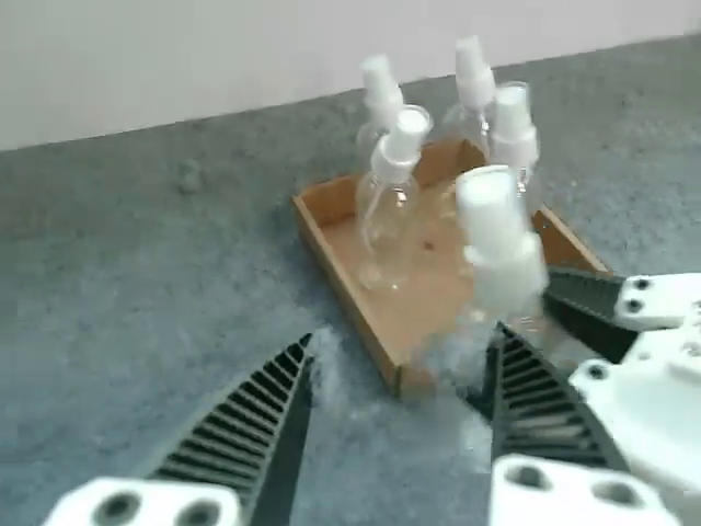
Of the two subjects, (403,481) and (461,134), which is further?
(461,134)

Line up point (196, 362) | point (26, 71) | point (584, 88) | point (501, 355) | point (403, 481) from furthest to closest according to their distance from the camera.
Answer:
1. point (584, 88)
2. point (26, 71)
3. point (196, 362)
4. point (403, 481)
5. point (501, 355)

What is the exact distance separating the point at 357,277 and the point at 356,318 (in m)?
0.04

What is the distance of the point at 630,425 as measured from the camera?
127 millimetres

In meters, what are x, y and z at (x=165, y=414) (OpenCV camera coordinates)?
(-0.113, 0.094, 0.305)

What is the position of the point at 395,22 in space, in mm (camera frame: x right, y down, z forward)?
(42, -219, 454)

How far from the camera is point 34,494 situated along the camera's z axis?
28.2 cm

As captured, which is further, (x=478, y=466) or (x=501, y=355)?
(x=478, y=466)

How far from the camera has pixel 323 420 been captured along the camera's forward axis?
0.982 ft

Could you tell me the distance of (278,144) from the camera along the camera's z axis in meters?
0.44

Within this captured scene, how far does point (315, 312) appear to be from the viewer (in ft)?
1.12

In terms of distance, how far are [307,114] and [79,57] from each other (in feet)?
0.64

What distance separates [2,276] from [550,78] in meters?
0.50

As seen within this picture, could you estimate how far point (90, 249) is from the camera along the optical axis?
381 mm

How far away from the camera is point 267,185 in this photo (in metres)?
0.41

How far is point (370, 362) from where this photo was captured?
32.0 centimetres

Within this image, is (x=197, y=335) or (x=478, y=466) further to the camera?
(x=197, y=335)

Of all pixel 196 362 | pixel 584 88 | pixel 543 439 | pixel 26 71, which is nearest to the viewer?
pixel 543 439

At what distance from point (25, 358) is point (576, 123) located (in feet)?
1.54

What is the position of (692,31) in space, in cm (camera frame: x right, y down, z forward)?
(36.9, -24.9, 52.9)

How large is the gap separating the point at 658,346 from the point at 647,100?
40.5 cm

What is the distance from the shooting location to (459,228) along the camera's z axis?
1.238 ft

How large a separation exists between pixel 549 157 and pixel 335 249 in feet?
0.66
